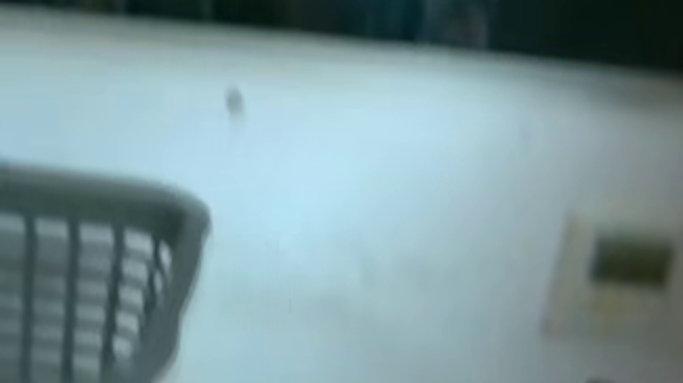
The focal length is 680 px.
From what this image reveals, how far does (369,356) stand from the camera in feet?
2.399

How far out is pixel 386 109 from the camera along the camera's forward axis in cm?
65.8

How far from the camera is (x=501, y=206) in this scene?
0.699m

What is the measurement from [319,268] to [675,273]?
0.354m

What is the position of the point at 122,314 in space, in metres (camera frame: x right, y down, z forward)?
(-0.180, 0.102, 0.538)

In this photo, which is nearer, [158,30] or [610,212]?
[158,30]

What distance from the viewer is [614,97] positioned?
0.688 meters

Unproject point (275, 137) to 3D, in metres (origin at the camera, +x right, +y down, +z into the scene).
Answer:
(-0.065, -0.052, 0.650)

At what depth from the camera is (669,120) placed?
0.700 metres

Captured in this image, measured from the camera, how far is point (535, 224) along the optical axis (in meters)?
0.709

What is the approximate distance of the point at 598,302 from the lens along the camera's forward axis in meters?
0.742

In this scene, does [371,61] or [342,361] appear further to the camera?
[342,361]

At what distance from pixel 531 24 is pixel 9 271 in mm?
520

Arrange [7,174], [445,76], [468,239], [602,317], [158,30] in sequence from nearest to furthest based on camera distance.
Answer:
[7,174] < [158,30] < [445,76] < [468,239] < [602,317]

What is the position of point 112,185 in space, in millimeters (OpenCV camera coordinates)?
(-182, -5, 518)

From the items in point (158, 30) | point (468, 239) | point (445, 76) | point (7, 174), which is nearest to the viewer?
point (7, 174)

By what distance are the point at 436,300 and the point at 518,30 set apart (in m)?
0.275

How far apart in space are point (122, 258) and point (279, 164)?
0.630ft

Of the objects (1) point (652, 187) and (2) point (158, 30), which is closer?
(2) point (158, 30)

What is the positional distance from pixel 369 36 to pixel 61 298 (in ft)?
1.204

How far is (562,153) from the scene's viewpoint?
2.276ft

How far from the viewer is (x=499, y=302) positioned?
2.390 feet

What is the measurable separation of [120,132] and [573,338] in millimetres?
506
